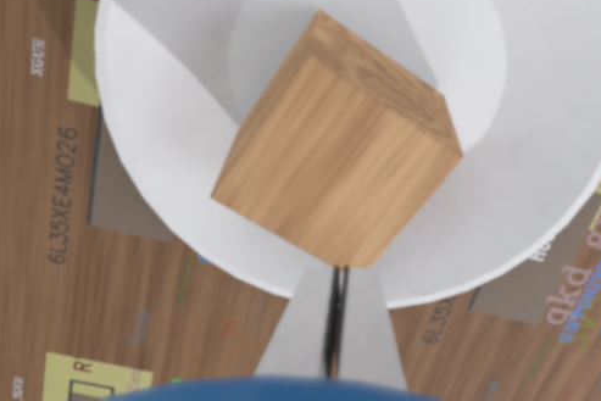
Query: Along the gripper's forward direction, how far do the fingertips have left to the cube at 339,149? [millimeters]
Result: 47 millimeters.
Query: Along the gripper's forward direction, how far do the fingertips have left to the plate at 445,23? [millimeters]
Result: 99 millimeters.
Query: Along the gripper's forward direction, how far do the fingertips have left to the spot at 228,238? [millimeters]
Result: 81 millimeters.
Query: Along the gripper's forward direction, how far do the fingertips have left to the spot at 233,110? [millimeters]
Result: 96 millimeters.
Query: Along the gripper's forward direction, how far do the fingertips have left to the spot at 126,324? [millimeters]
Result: 100 millimeters.
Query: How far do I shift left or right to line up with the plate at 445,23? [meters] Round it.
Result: 0.03 meters right.
